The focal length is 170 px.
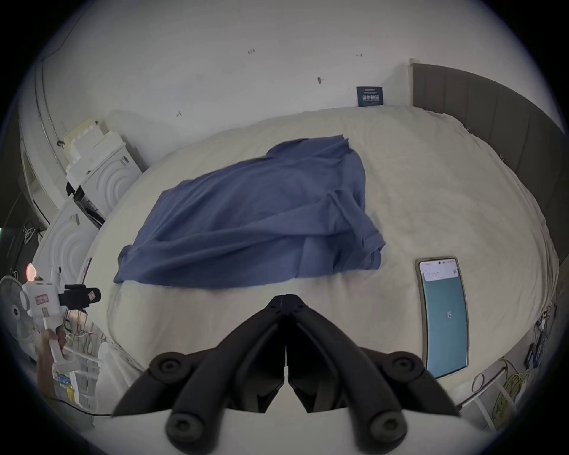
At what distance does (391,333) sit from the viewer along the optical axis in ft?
0.47

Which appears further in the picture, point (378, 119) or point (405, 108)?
point (405, 108)

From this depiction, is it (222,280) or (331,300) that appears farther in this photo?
(222,280)

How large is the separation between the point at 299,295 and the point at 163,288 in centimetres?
26.0

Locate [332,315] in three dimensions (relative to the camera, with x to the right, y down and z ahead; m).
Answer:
(0.057, 0.104, 0.178)

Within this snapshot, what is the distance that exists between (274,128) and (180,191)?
485 millimetres

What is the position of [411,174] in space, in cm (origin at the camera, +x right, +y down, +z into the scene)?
(27.3, -11.4, 28.3)

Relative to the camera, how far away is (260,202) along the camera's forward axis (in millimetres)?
336

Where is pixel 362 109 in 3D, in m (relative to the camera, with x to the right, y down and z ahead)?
(0.387, -0.587, 0.639)

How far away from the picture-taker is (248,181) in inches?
15.17

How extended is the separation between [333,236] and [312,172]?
0.18m

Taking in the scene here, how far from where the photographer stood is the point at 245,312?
8.09 inches

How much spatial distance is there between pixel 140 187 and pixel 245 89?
866 millimetres

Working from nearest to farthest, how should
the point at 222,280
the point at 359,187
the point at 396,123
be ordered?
1. the point at 222,280
2. the point at 359,187
3. the point at 396,123

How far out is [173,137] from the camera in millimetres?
1013

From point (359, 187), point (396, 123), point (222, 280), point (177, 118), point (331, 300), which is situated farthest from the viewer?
point (177, 118)

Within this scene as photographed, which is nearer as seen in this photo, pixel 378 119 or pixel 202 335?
pixel 202 335

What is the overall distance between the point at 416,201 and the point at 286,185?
0.26 meters

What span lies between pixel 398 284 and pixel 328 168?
26.9cm

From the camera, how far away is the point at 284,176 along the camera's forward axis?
367 mm

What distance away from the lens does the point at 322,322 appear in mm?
73

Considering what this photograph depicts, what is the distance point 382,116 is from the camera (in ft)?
1.73

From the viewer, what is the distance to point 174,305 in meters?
0.23
